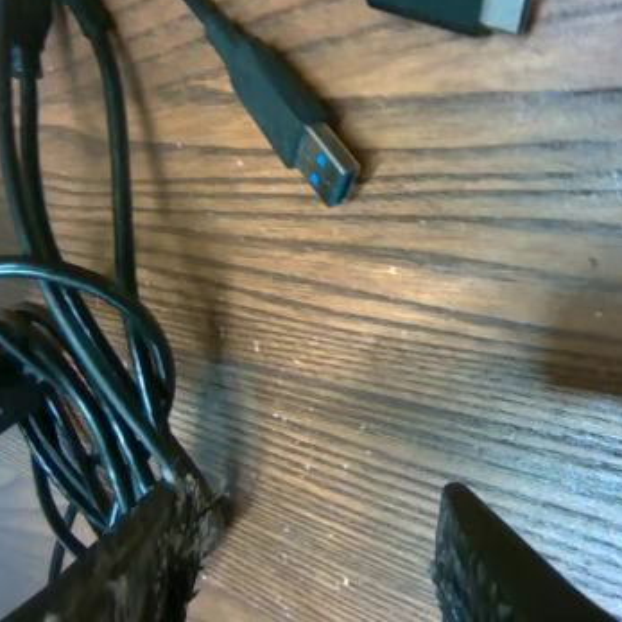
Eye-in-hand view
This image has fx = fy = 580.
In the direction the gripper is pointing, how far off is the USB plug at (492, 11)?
3.5 cm.
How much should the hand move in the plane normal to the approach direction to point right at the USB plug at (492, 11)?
Right: 2.7 cm and up: 7.4 cm.
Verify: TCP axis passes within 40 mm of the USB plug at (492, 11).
No.
